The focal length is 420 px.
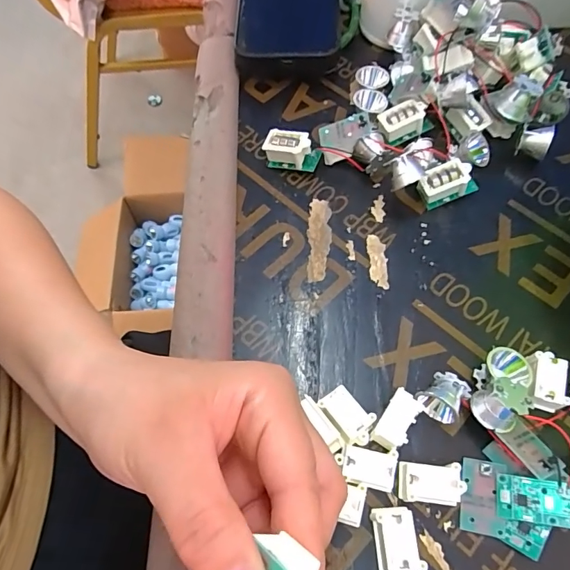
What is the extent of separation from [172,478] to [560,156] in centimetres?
30.9

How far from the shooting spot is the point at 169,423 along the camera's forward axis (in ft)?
0.431

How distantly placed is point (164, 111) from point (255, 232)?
4.333ft

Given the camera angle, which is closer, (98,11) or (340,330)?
(340,330)

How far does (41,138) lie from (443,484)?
166.3 cm

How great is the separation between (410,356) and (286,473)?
0.392ft

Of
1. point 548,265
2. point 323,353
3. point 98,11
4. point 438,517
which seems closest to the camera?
point 438,517

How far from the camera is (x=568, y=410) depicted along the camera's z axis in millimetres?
208

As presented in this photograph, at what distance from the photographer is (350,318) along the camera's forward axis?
0.237m

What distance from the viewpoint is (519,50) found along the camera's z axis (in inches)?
11.08

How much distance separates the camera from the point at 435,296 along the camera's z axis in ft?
0.797

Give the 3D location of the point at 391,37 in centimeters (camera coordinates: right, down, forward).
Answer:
(7.5, -17.2, 31.5)

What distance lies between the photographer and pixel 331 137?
0.283 m

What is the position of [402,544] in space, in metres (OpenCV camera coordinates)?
(0.051, 0.112, 0.171)

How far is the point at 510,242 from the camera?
25.9 centimetres

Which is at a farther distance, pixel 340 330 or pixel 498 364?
pixel 340 330

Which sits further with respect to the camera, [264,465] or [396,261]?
[396,261]

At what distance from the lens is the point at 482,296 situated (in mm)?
242

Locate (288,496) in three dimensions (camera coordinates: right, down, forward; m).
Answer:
(0.001, 0.067, 0.127)

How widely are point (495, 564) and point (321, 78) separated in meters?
0.320

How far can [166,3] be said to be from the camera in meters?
0.896

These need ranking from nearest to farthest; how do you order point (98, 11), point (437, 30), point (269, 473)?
point (269, 473)
point (437, 30)
point (98, 11)

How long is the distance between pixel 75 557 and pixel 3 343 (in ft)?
0.432
